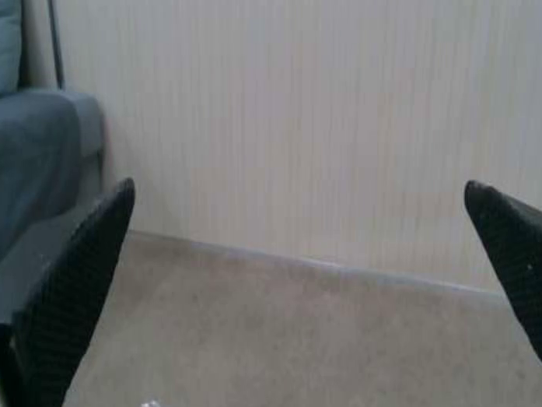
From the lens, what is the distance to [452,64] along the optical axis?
0.69 meters

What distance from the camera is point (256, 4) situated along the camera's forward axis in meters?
0.77

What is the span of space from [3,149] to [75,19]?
1.142 feet

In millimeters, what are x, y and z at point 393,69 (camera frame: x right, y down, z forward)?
(237, -195, 728)

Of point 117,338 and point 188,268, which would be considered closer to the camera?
point 117,338

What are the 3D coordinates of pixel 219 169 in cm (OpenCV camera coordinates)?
(-12.2, -6.2, 90.6)

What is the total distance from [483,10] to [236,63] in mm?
479

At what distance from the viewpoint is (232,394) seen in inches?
23.27

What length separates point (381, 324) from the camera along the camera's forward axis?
72.3 centimetres

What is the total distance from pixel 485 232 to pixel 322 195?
2.404 ft

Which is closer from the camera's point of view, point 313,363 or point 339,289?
point 313,363

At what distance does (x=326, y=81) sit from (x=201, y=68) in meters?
0.28

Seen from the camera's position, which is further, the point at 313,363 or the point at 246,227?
the point at 246,227

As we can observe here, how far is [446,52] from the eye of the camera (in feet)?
2.26

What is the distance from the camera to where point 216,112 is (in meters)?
0.87

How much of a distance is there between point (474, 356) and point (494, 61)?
1.272 ft

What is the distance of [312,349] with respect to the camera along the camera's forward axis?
66.8cm

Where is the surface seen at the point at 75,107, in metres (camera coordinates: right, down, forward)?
(-0.458, -0.170, 0.875)

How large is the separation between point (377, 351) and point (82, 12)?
2.849ft

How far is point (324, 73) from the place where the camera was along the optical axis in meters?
0.77

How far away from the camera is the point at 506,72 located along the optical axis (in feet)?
2.20
